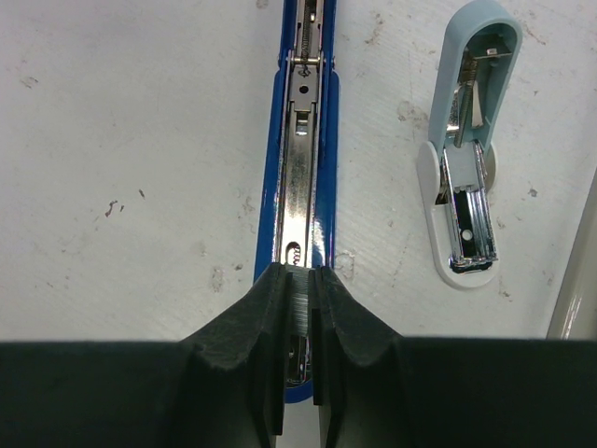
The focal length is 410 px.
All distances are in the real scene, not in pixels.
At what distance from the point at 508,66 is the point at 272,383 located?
0.427ft

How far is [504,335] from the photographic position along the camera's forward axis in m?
0.183

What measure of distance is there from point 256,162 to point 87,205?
3.33 inches

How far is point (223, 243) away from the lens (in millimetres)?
190

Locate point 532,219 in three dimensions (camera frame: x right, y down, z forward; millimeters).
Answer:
(109, -2, 186)

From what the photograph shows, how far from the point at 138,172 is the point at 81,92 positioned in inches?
2.13

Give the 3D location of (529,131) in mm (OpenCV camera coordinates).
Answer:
(113, -45, 193)

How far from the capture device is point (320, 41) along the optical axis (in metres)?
0.182

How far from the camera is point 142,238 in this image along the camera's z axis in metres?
0.193

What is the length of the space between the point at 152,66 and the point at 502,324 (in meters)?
0.211

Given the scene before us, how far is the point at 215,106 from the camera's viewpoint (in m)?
0.203

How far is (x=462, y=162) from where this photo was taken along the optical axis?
16.9 cm

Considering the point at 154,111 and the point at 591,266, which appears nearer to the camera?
the point at 591,266

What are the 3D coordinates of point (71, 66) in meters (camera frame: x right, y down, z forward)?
(-0.118, -0.082, 0.211)

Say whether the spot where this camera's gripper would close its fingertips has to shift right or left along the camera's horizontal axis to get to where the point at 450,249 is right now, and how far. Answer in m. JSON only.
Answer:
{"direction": "right", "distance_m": 0.067}

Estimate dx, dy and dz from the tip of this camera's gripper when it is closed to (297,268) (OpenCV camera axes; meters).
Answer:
(-0.001, -0.002, 0.002)

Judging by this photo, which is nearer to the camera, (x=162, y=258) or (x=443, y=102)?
(x=443, y=102)

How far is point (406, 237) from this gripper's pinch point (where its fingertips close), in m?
0.063

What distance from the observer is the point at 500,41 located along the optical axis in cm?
13.3

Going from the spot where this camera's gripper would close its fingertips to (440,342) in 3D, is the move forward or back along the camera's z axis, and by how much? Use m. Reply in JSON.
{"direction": "back", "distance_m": 0.116}

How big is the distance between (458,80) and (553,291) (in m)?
0.107

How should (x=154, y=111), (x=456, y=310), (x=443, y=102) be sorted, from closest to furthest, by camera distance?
(x=443, y=102) → (x=456, y=310) → (x=154, y=111)

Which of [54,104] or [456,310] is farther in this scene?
[54,104]

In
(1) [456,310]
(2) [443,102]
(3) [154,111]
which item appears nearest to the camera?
(2) [443,102]

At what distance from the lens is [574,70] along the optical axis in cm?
19.8

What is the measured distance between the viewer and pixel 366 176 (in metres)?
0.193

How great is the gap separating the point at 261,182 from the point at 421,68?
9.9 centimetres
